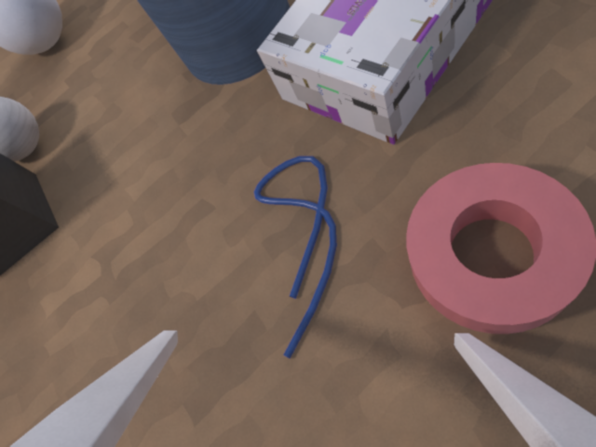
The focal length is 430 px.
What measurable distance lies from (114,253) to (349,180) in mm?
137

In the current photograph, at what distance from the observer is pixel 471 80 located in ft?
0.708

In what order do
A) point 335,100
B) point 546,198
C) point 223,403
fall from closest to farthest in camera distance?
1. point 546,198
2. point 223,403
3. point 335,100

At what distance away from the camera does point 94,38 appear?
333 millimetres

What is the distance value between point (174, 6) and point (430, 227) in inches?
6.55

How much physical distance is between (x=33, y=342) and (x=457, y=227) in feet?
0.745

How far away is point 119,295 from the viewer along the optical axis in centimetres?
23.0

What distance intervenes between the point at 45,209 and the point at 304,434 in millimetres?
203

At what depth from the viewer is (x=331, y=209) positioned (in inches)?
8.33

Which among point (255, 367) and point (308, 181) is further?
point (308, 181)

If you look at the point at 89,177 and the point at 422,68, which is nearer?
the point at 422,68

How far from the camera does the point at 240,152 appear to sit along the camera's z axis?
0.243m

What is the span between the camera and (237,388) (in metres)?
0.191

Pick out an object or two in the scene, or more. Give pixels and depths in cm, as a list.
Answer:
- ball (17, 129): 27.4 cm

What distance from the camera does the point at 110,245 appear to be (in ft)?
0.807

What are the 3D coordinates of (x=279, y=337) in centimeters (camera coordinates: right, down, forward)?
(-0.8, 5.1, 19.4)

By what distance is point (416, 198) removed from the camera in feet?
0.656

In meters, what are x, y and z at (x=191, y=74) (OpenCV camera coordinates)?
(-0.070, -0.098, 0.282)
